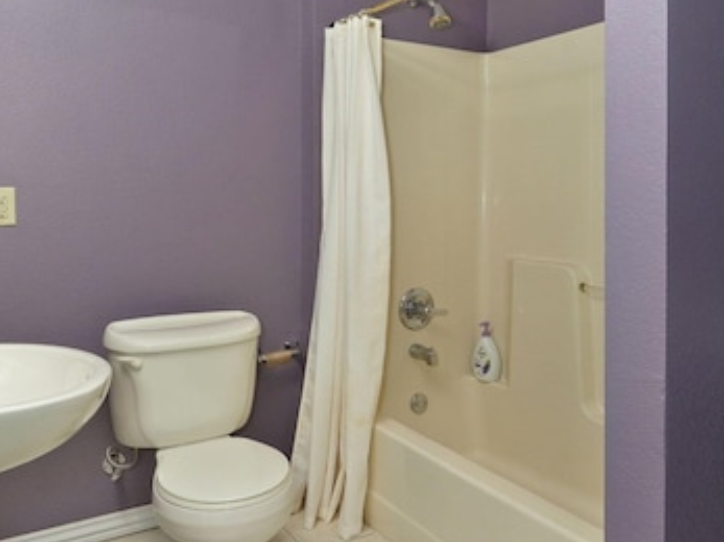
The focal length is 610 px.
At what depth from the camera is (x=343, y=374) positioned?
218cm

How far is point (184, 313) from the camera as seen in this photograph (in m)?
2.16

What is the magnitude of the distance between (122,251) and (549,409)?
1.56 m

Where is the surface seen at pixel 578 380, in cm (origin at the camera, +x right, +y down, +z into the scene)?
(74, 36, 209)

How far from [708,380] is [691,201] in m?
0.29

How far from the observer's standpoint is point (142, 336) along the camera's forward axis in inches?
77.0

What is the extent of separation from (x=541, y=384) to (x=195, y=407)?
46.6 inches

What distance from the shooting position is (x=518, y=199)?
235 cm

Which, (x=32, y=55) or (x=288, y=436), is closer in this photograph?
(x=32, y=55)

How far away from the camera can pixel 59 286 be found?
200cm

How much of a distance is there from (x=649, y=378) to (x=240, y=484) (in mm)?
1123

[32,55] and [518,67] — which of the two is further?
[518,67]

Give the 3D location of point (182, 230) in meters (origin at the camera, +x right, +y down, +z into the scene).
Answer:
(-0.62, -0.15, 2.15)

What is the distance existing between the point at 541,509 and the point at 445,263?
3.48 feet

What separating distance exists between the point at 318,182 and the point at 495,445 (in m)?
1.19

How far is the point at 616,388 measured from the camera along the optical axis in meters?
1.00

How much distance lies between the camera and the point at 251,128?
2227 mm

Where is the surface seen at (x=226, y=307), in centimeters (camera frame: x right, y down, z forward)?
(-48, 12, 225)

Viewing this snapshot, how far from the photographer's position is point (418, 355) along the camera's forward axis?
2.32 meters

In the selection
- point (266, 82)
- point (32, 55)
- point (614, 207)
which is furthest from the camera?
point (266, 82)

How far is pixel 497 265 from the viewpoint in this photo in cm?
246

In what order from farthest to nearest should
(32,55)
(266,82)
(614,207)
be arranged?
(266,82)
(32,55)
(614,207)
